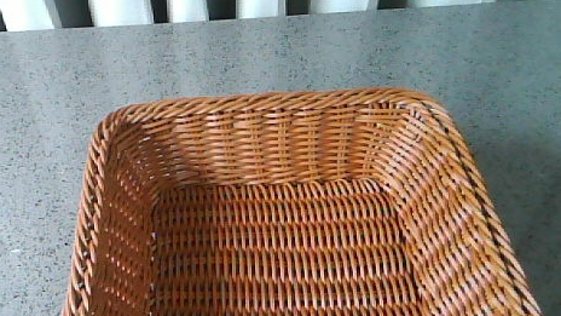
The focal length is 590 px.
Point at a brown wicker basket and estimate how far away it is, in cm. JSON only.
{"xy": [256, 229], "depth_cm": 41.5}
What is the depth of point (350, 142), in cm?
43.3
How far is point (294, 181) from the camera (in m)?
0.443
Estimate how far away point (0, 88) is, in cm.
55.0
